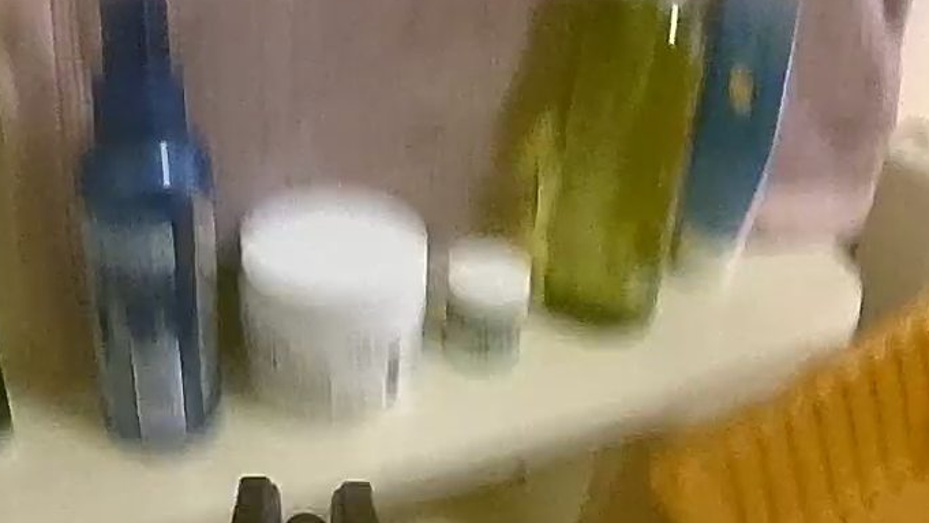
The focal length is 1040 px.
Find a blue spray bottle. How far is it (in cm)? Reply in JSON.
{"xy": [143, 175], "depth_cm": 27.8}
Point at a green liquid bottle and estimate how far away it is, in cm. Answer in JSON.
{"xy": [636, 40], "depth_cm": 33.0}
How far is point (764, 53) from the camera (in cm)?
36.4
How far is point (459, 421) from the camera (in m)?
0.34
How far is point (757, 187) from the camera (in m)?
0.38
